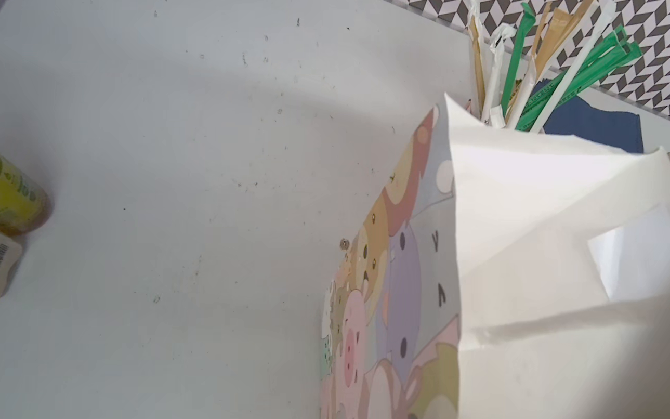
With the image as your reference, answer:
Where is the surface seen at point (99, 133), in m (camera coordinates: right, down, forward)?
(-0.204, -0.060, 0.386)

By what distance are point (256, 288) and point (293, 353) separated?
0.066m

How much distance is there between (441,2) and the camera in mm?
551

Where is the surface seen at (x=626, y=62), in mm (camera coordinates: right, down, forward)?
(278, -136, 295)

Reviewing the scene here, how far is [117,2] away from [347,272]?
0.413 meters

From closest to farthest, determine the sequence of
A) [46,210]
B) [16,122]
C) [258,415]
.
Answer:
[258,415], [46,210], [16,122]

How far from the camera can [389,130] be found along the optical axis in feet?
1.463

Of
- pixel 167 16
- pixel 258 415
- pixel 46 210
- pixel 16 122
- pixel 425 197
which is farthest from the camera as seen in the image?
pixel 167 16

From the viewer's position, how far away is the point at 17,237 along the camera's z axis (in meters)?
0.337

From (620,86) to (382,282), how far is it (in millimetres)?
756

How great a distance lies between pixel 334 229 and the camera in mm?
379

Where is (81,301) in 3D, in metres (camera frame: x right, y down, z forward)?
(-0.191, 0.071, 0.323)

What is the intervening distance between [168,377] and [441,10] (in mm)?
575

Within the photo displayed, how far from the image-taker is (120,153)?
0.381m

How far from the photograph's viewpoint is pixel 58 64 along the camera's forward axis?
411 millimetres

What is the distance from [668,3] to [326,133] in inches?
22.36

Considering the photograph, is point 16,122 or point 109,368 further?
point 16,122

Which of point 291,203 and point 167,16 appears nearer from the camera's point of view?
point 291,203

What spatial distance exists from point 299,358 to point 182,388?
9.0 cm

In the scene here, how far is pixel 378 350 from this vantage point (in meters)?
0.116

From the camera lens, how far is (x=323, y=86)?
45.8cm

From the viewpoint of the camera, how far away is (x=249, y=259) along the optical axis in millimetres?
353

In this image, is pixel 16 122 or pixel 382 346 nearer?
pixel 382 346
